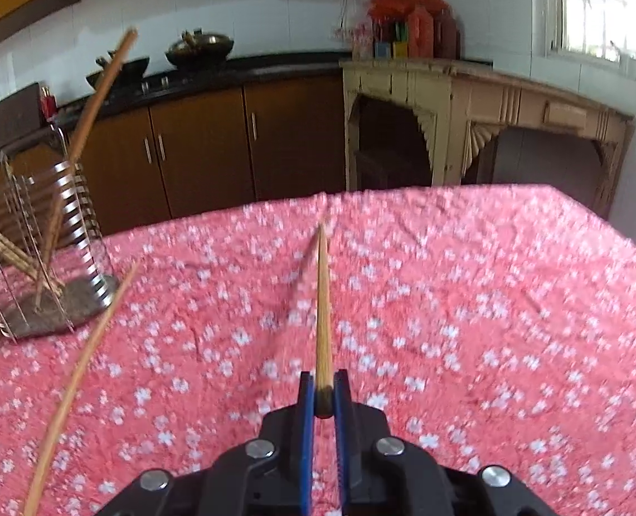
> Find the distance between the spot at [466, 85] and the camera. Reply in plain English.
The distance between the lens and the spot at [466, 85] is 583 mm.
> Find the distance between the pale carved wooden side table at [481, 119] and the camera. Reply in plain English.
The distance between the lens and the pale carved wooden side table at [481, 119] is 634 mm.
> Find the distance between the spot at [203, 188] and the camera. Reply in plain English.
The distance between the lens and the spot at [203, 188] is 1349 mm.
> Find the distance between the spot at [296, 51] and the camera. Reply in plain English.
The distance between the lens and the spot at [296, 51] is 1616 mm.
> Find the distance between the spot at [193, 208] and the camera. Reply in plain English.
The distance between the lens and the spot at [193, 208] is 1380 mm.
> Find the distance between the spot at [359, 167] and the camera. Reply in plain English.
The distance between the lens and the spot at [359, 167] is 1224 mm.
